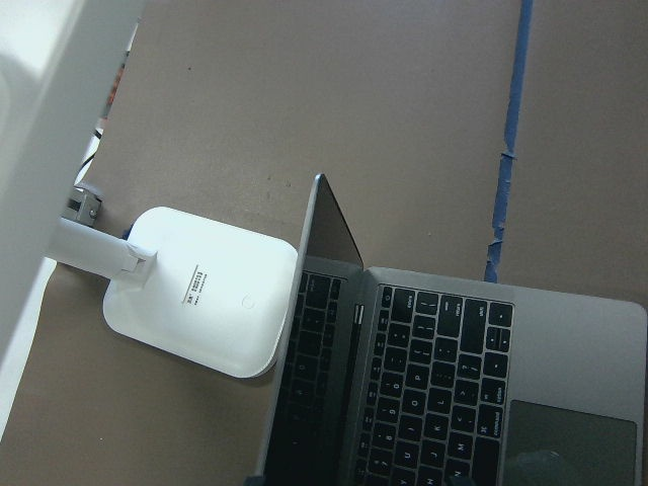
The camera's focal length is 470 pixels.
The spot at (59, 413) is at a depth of 17in.
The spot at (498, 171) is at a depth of 16in.
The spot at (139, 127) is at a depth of 19in.
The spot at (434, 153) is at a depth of 16in.
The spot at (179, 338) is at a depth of 16in.
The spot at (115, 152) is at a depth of 19in.
